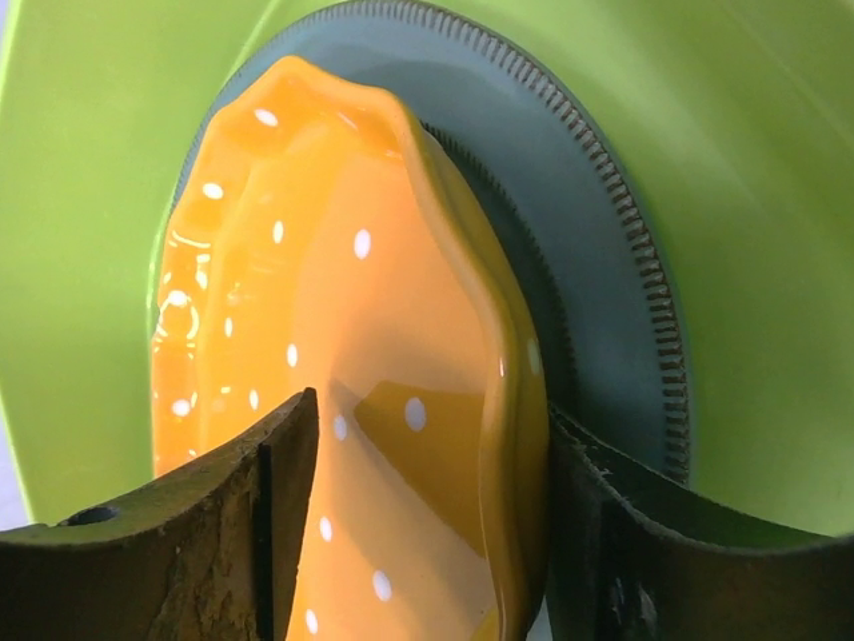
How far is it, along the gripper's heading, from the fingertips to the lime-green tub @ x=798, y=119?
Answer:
1.9 cm
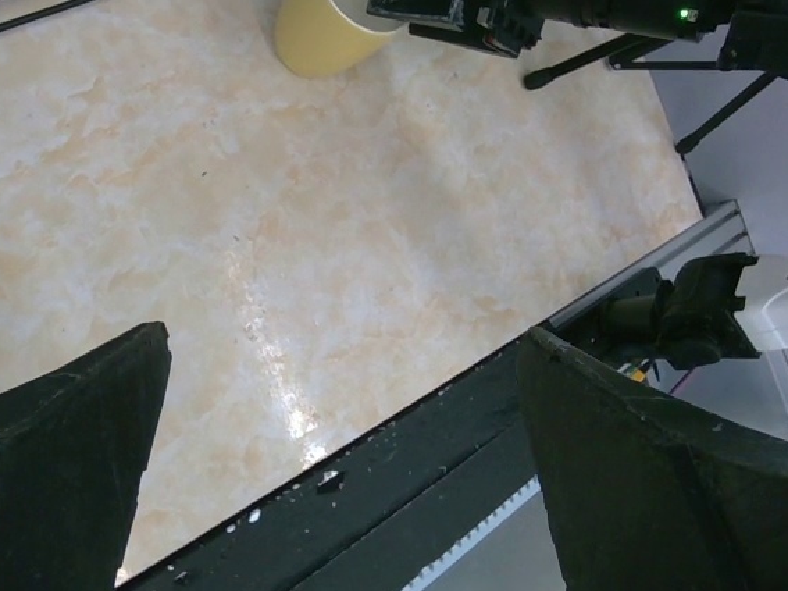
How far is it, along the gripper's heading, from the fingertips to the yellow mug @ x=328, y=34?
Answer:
30.9 cm
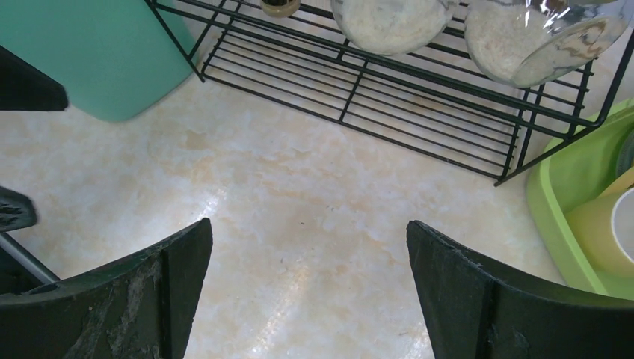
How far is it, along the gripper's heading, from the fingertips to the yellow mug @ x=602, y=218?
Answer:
7.9 cm
